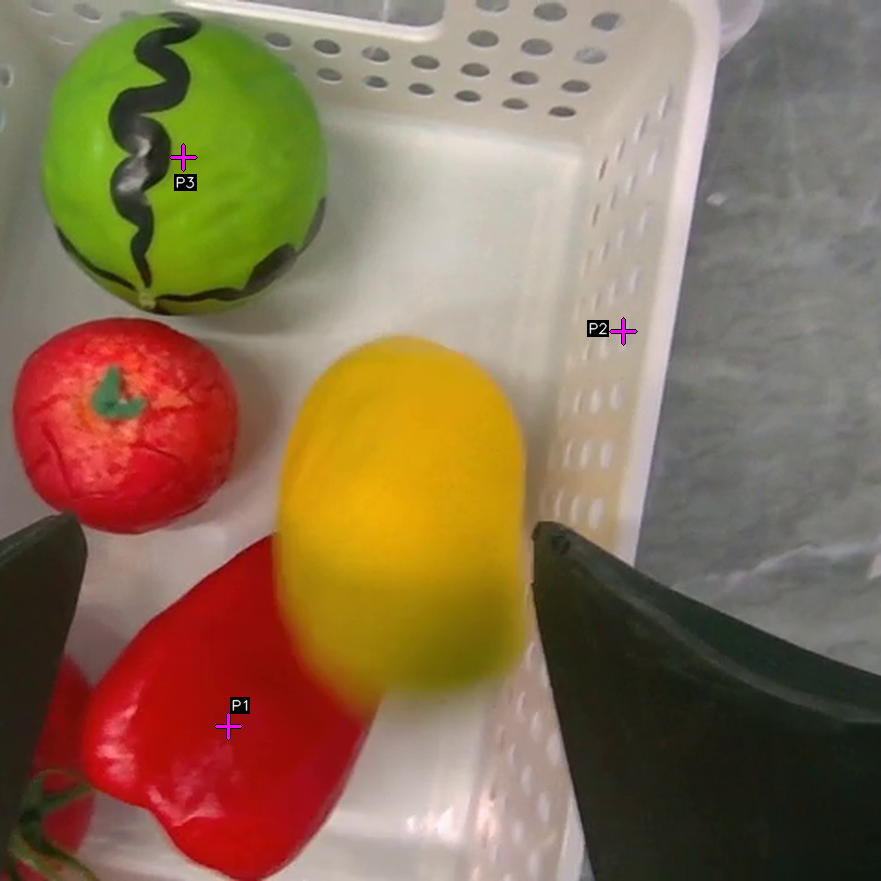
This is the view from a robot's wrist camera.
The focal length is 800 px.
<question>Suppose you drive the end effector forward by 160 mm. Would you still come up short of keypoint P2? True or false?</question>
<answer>false</answer>
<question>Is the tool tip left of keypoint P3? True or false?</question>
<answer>false</answer>
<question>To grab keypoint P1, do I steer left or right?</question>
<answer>Keypoint P1? left.</answer>
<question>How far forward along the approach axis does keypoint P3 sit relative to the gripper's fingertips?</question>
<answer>Estimated 96 mm.</answer>
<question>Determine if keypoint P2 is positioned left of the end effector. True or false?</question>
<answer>false</answer>
